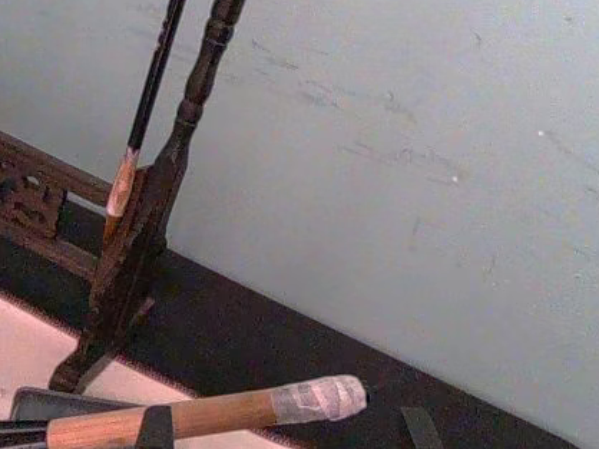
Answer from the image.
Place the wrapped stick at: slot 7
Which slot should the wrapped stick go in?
Slot 7
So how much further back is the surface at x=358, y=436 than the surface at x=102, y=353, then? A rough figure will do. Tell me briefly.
56 mm farther.
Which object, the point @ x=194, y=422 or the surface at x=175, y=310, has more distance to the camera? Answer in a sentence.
That's the surface at x=175, y=310.
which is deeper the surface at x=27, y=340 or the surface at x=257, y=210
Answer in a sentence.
I think the surface at x=257, y=210.
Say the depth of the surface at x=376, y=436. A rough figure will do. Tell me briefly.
Around 374 mm.
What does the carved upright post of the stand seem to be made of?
Dark wood
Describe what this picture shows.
A wooden stick with a pale wrapped end is in front of a dark carved stand with a brush-like item hanging from it, against a scuffed, pale wall.
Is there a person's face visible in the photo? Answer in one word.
No
